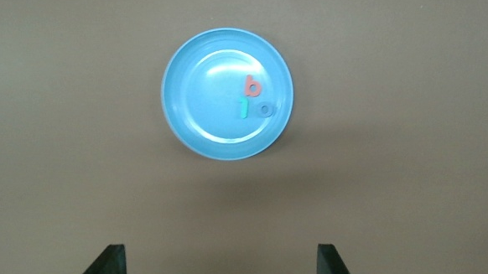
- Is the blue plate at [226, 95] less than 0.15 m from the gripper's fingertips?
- No.
